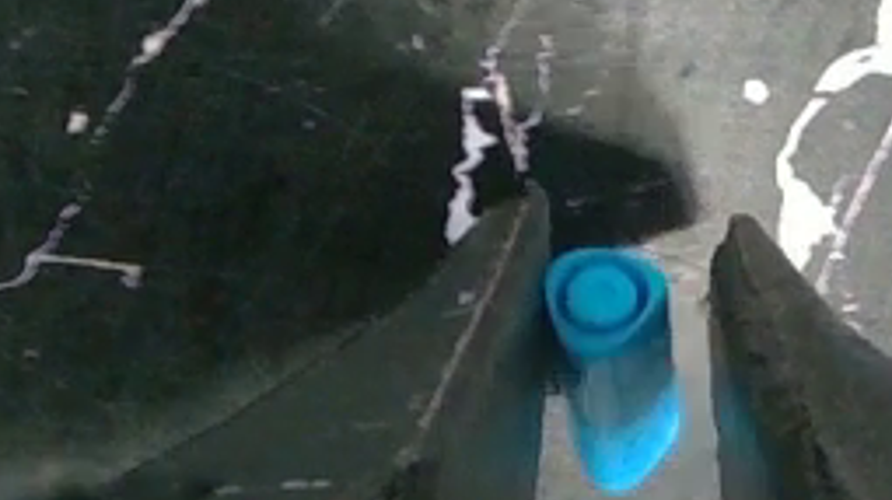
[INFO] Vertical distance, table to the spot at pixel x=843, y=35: 0.0cm
